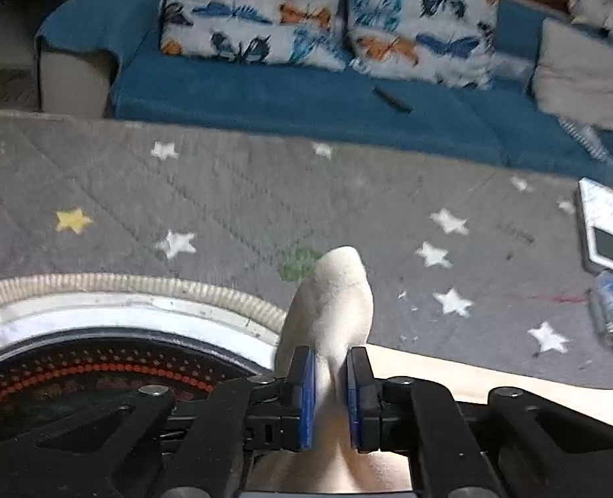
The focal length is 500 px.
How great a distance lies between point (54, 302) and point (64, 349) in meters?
0.034

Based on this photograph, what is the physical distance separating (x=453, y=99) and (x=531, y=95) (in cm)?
55.9

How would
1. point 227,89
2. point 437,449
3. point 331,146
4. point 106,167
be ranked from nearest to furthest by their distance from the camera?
point 437,449 → point 106,167 → point 331,146 → point 227,89

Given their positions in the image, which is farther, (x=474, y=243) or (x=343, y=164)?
(x=343, y=164)

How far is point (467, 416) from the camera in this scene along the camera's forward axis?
94 mm

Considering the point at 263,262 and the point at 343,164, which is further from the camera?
the point at 343,164

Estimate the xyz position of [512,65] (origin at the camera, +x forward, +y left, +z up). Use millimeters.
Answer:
(1872, -874, 783)

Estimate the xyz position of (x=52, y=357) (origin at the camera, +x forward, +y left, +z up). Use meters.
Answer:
(0.225, 0.130, -0.055)

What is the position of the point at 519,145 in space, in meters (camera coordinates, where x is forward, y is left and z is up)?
(1.443, -0.674, 0.328)

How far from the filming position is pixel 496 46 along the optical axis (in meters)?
1.841

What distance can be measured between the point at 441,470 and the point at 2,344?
24.0 cm

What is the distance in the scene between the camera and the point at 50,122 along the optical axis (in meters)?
0.389

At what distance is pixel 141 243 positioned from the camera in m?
0.299

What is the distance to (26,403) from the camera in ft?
0.663

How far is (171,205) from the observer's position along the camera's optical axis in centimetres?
33.2

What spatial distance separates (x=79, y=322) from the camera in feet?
0.804

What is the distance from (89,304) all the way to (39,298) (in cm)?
3.0

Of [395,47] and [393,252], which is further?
[395,47]

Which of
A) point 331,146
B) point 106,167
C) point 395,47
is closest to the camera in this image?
point 106,167

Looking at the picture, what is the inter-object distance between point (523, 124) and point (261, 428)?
5.768 ft

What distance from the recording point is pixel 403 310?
295 millimetres

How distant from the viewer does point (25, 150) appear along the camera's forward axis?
0.350 m

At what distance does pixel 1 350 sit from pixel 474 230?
34.1cm
